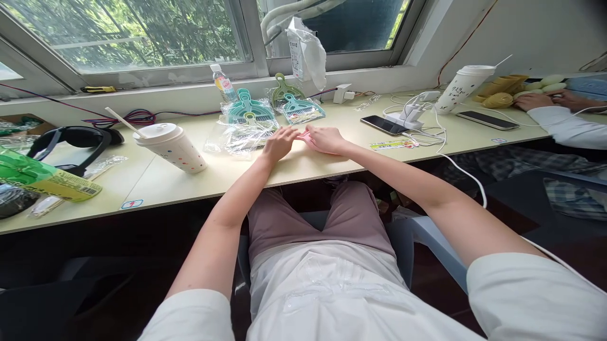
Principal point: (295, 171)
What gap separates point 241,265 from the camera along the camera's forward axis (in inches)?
16.40

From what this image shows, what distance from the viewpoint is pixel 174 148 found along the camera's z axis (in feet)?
1.059

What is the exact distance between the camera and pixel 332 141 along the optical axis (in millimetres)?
344

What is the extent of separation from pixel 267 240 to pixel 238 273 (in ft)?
0.435

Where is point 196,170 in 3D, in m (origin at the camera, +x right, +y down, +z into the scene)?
(-0.262, -0.002, 0.400)

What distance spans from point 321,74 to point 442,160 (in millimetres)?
935

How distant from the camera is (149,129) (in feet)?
1.011

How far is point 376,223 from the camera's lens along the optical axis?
18.21 inches

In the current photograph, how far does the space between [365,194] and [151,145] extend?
65.8cm

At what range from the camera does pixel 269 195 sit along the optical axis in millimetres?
599

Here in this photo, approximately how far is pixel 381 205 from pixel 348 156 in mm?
889

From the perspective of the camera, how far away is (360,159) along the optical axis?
1.003ft

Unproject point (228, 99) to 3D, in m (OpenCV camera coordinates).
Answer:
(-0.264, -0.379, 0.599)

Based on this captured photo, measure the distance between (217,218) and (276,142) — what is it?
24.3 cm

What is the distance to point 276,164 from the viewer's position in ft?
1.272

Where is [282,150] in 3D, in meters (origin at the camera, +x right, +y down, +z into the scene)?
(-0.033, -0.068, 0.378)

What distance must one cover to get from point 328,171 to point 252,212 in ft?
1.082

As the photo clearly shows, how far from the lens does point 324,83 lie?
24.65 inches
